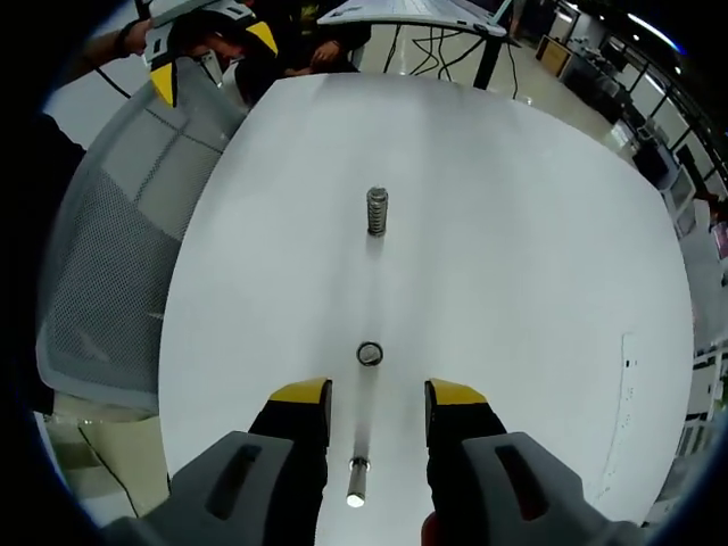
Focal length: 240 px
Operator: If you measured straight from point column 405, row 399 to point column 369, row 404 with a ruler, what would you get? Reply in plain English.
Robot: In the real scene, point column 405, row 399 and point column 369, row 404 are separated by 2.9cm, point to point.
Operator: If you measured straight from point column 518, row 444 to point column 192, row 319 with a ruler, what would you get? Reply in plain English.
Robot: In the real scene, point column 518, row 444 and point column 192, row 319 are separated by 26.3cm, point to point.
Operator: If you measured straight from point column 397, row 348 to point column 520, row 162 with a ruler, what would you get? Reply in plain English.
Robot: In the real scene, point column 397, row 348 and point column 520, row 162 are separated by 29.0cm, point to point.
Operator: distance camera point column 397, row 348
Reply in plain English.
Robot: Relative to the camera, point column 397, row 348 sits at a depth of 18.6cm.
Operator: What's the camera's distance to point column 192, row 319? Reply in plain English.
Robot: The scene depth at point column 192, row 319 is 18.9cm.
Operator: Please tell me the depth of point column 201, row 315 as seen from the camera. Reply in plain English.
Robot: The image puts point column 201, row 315 at a depth of 19.0cm.
